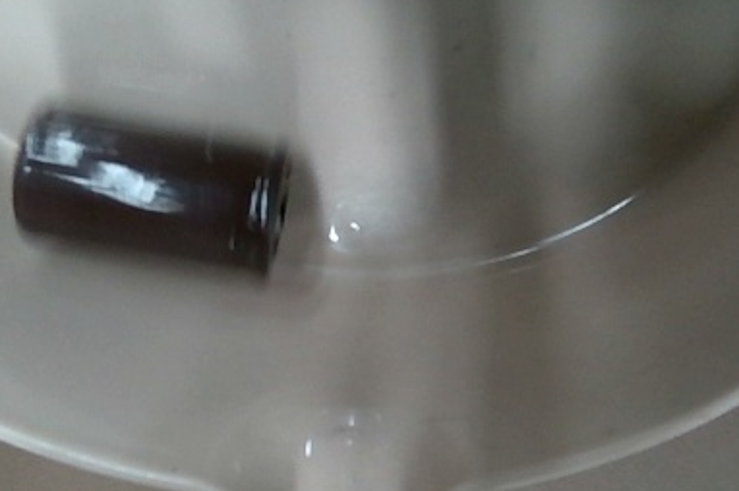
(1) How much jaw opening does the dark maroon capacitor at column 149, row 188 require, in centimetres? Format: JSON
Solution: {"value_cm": 2.9}
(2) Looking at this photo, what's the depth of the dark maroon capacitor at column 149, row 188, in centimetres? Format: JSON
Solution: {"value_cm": 16.7}
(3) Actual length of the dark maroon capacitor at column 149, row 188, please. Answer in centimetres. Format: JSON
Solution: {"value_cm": 5.9}
